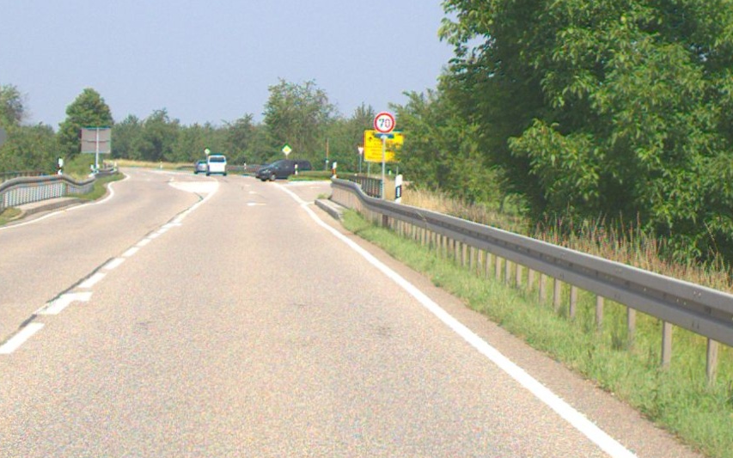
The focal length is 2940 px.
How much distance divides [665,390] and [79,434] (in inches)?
168

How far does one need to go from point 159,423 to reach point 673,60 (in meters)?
37.4

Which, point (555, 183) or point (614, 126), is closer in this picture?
point (614, 126)

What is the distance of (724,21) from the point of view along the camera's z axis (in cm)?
5461

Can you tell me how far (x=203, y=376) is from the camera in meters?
20.4

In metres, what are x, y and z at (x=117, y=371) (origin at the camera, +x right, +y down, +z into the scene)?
(-1.74, 0.99, 20.53)

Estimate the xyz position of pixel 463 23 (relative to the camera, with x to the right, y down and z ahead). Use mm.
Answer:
(1786, -3744, 54180)

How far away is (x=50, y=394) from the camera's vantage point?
18.5m

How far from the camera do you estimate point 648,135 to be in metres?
53.3

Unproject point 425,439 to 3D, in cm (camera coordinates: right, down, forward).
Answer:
(32, 114, 1601)

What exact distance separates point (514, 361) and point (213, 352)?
2.38m

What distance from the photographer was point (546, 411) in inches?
702

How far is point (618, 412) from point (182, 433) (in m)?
3.08

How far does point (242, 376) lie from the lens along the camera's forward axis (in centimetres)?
2023

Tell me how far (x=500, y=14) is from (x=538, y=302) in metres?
26.3

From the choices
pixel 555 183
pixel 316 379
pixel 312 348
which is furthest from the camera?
pixel 555 183

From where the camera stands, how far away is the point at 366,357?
73.1 feet

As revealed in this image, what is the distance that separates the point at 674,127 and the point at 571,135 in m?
1.82

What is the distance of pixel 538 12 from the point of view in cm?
5444

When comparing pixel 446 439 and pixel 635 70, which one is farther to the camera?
pixel 635 70

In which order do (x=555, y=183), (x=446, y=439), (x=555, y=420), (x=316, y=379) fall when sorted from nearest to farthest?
(x=446, y=439)
(x=555, y=420)
(x=316, y=379)
(x=555, y=183)

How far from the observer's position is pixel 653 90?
53.8 metres

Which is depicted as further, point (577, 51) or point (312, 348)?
point (577, 51)
